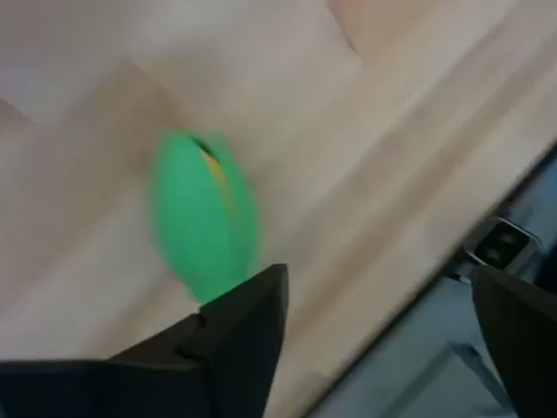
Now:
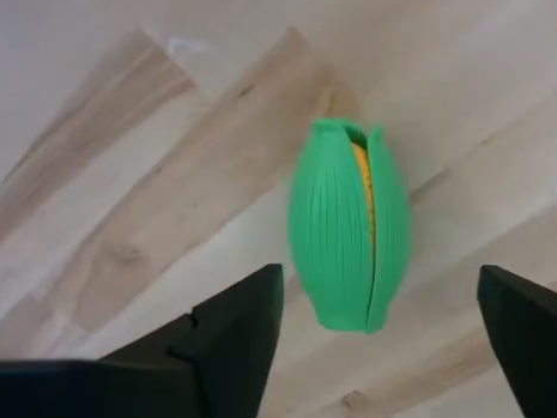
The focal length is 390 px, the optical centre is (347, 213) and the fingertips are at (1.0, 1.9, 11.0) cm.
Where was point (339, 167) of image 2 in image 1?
[197, 172]
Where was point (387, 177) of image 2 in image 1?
[234, 174]
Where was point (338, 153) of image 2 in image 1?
[194, 160]
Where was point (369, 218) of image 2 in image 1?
[228, 207]
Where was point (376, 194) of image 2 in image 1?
[230, 191]
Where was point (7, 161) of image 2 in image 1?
out of view
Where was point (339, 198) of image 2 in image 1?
[203, 199]
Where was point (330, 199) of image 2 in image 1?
[194, 201]
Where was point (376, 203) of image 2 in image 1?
[232, 197]
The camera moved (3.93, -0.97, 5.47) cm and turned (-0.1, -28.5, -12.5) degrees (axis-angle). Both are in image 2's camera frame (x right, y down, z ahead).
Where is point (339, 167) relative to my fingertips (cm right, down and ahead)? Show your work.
In image 1: (197, 172)
Lens distortion: small
Without the rotation = (197, 172) rotated by (0.1, 28.5, 12.5) degrees = (408, 164)
Parallax in x = 408 - 339 = 69 px
Pixels from centre = 408 - 347 = 61 px
Depth = (focal length * move right - pixels from centre * move ahead) / parallax = (390 * 3.93 - 61 * 5.47) / 69 = (1532.7 - 333.67) / 69 = 1199.03 / 69 = 17.4 cm
Right of the camera = (x - centre x) * depth / focal length = (339 - 347) * 17.4 / 390 = -0.4 cm
Down from the camera = (y - centre y) * depth / focal length = (167 - 213) * 17.4 / 390 = -2.1 cm
From the fingertips = (right, down, depth) - fingertips = (-0.4, -2.1, 17.4) - (1.0, 1.9, 11.0) = (-1.4, -4.0, 6.4) cm
Would closing now pinch that exact spot? no
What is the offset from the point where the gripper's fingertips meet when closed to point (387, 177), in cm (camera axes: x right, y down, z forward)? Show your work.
In image 1: (234, 174)
Lens distortion: small
Without the rotation = (234, 174) rotated by (0.1, 28.5, 12.5) degrees = (442, 172)
Parallax in x = 442 - 387 = 55 px
Pixels from centre = 442 - 347 = 95 px
Depth = (focal length * move right - pixels from centre * move ahead) / parallax = (390 * 3.93 - 95 * 5.47) / 55 = (1532.7 - 519.65) / 55 = 1013.05 / 55 = 18.4 cm
Right of the camera = (x - centre x) * depth / focal length = (387 - 347) * 18.4 / 390 = 1.9 cm
Down from the camera = (y - centre y) * depth / focal length = (177 - 213) * 18.4 / 390 = -1.7 cm
From the fingertips = (right, down, depth) - fingertips = (1.9, -1.7, 18.4) - (1.0, 1.9, 11.0) = (0.9, -3.6, 7.4) cm
Would closing now pinch that exact spot? no
